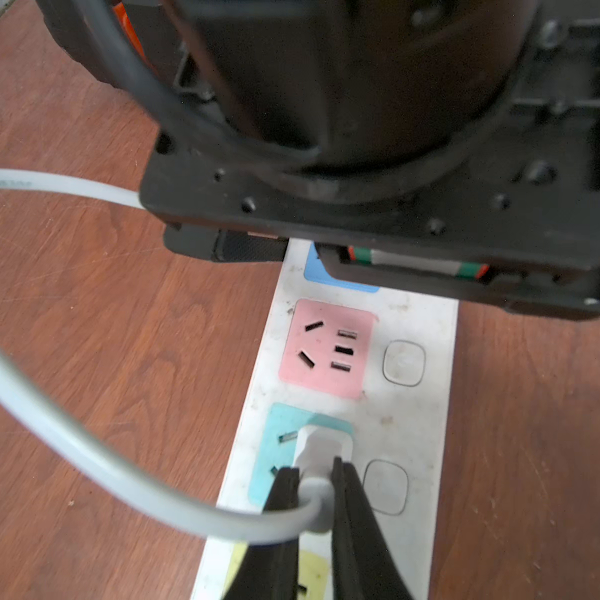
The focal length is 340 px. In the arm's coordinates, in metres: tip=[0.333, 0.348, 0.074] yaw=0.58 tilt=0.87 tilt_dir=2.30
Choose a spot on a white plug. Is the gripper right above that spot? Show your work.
White plug: pixel (315, 471)
Spot straight below the gripper: (323, 488)
Offset right in the picture: about 0.000 m
Offset up in the picture: about 0.005 m
Picture right, in the arm's axes = (cos(yaw), sin(yaw)) = (cos(0.58), sin(0.58)) = (0.836, 0.548)
Picture up, in the arm's axes = (-sin(yaw), cos(yaw)) = (-0.548, 0.836)
Move = offset right * picture right + offset up * picture up = 0.000 * (0.836, 0.548) + 0.005 * (-0.548, 0.836) = (-0.003, 0.004) m
Goal = tip + move = (0.333, 0.348) + (-0.003, 0.004) = (0.330, 0.352) m
Length of the move = sqrt((-0.003)^2 + 0.004^2) = 0.005 m
Lined up (within 0.02 m)? 0.005 < 0.02, so yes
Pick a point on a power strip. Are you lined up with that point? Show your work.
Power strip: pixel (395, 421)
Spot straight below the gripper: (323, 488)
Offset right in the picture: about 0.022 m
Offset up in the picture: about 0.019 m
Picture right, in the arm's axes = (cos(yaw), sin(yaw)) = (cos(0.58), sin(0.58)) = (0.836, 0.548)
Picture up, in the arm's axes = (-sin(yaw), cos(yaw)) = (-0.548, 0.836)
Move = offset right * picture right + offset up * picture up = 0.022 * (0.836, 0.548) + 0.019 * (-0.548, 0.836) = (0.008, 0.028) m
Goal = tip + move = (0.333, 0.348) + (0.008, 0.028) = (0.341, 0.376) m
Length of the move = sqrt(0.008^2 + 0.028^2) = 0.029 m
Lined up (within 0.02 m)? 0.029 >= 0.02, so no
